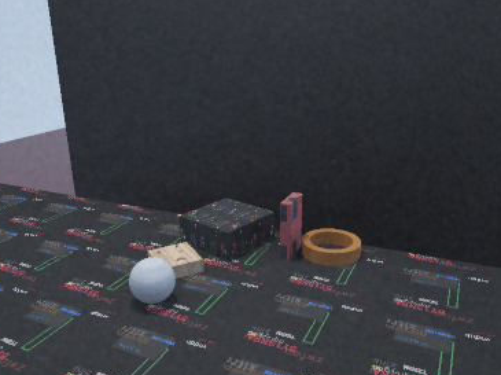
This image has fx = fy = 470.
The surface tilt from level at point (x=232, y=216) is 0 degrees.
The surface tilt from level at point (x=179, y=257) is 3 degrees.
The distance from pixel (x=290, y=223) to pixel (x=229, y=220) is 11.7 centimetres.
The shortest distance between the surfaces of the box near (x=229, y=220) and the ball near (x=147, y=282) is 12.8 centimetres.
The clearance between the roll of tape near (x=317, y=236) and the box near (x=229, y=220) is 6.5 centimetres.
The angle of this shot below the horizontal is 18 degrees.
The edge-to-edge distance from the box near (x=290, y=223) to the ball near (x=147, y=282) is 20.2 centimetres.
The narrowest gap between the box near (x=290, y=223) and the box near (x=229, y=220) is 4.4 centimetres.
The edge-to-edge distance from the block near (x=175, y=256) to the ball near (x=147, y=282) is 2.2 centimetres.
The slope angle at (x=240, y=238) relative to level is 90 degrees.
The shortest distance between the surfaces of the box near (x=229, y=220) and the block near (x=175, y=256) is 2.5 centimetres.
